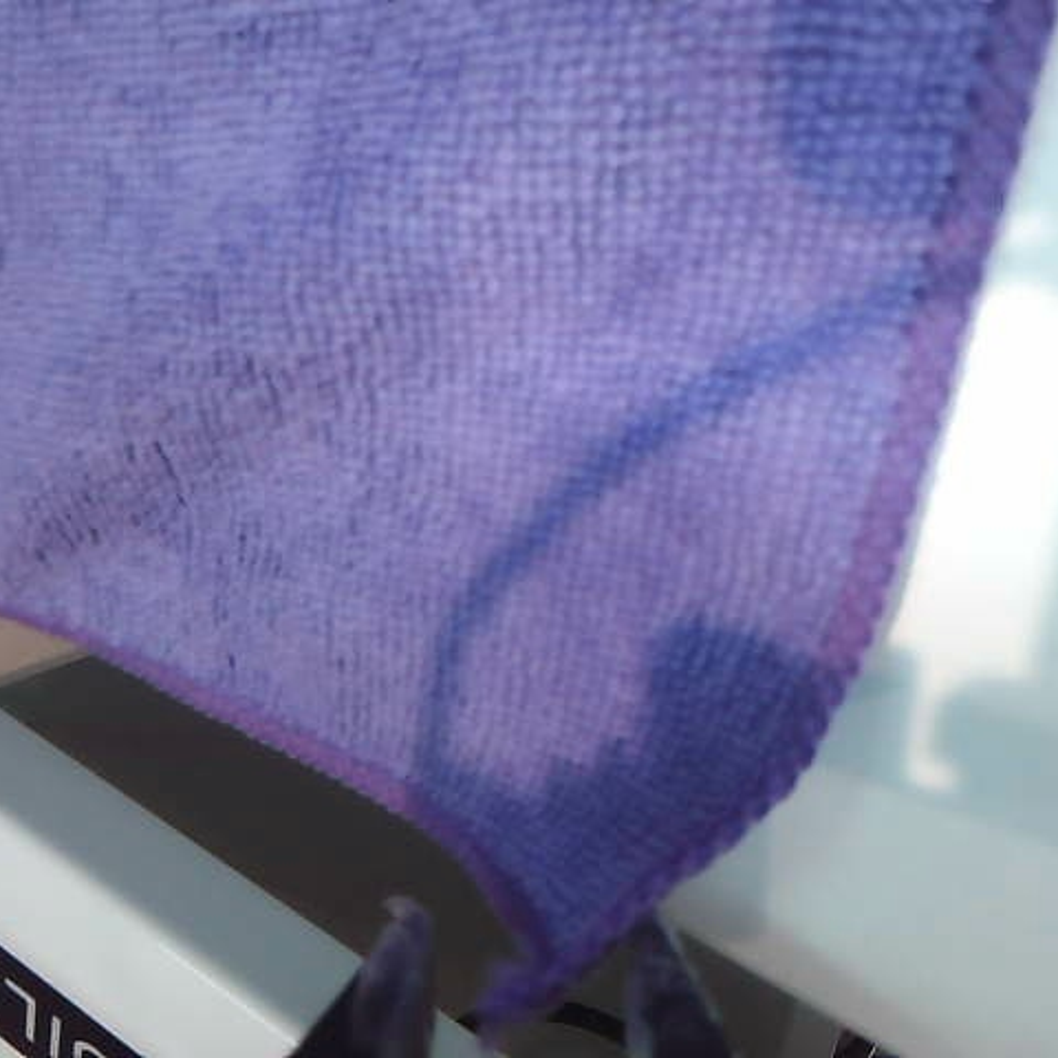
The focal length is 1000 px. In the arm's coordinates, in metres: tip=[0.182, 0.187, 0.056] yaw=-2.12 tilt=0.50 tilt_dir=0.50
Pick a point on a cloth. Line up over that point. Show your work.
Cloth: at (444, 384)
Where the gripper would land: (637, 800)
Offset right in the image: about -0.025 m
Offset up in the image: about 0.045 m
Image right, in the arm's axes = (cos(yaw), sin(yaw)) = (cos(-2.12), sin(-2.12)) = (-0.522, -0.853)
Image up, in the arm's axes = (-sin(yaw), cos(yaw)) = (0.853, -0.522)
Move = offset right * image right + offset up * image up = -0.025 * (-0.522, -0.853) + 0.045 * (0.853, -0.522) = (0.051, -0.002) m
Goal = tip + move = (0.182, 0.187) + (0.051, -0.002) = (0.233, 0.185) m
Length of the move = sqrt(0.051^2 + (-0.002)^2) = 0.051 m
Lined up to begin with (within 0.02 m)? 0.051 >= 0.02, so no
